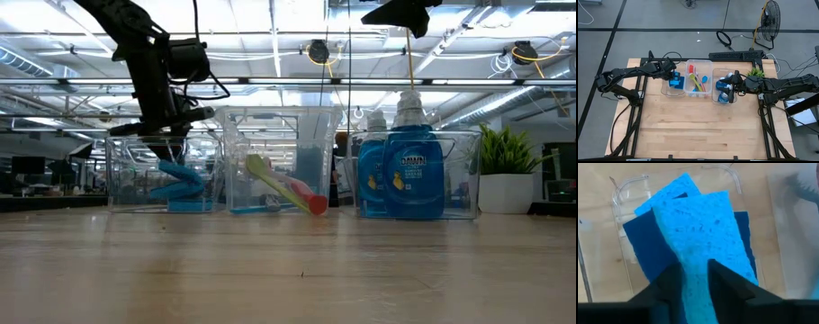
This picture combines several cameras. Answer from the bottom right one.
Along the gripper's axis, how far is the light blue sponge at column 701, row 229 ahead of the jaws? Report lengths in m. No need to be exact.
0.01 m
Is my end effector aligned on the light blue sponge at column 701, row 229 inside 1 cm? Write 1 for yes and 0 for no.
0
